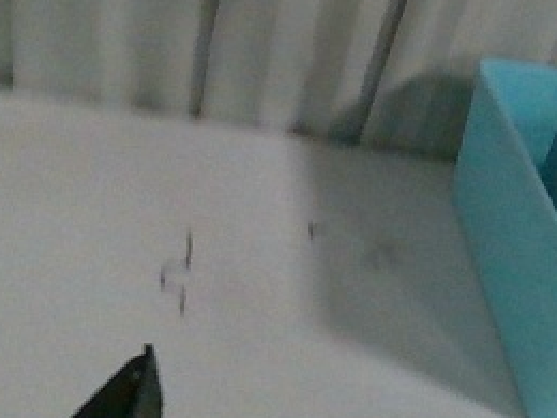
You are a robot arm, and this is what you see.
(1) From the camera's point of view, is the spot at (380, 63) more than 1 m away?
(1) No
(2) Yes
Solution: 1
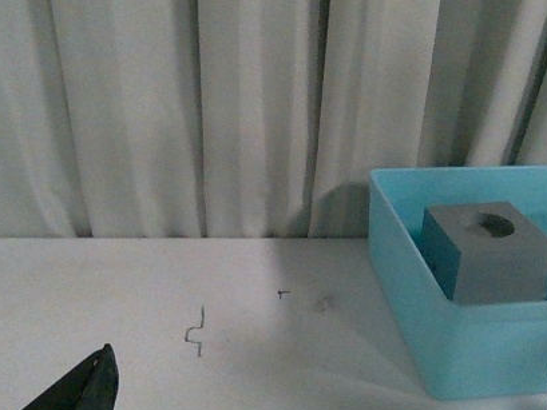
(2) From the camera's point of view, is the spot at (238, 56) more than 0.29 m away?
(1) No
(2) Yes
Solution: 2
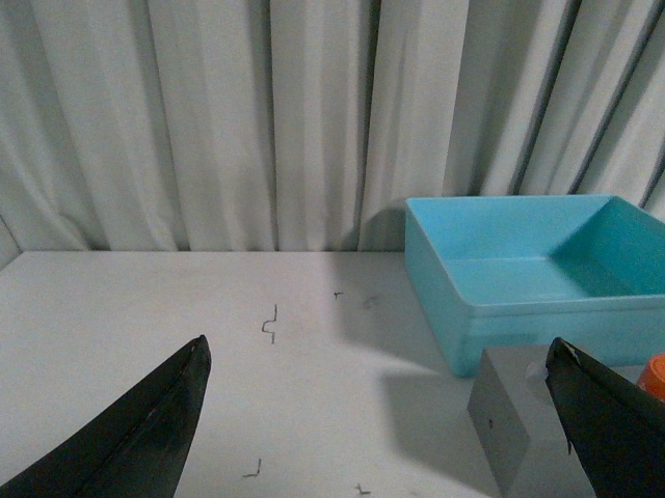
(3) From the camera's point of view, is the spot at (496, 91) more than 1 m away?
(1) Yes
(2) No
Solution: 2
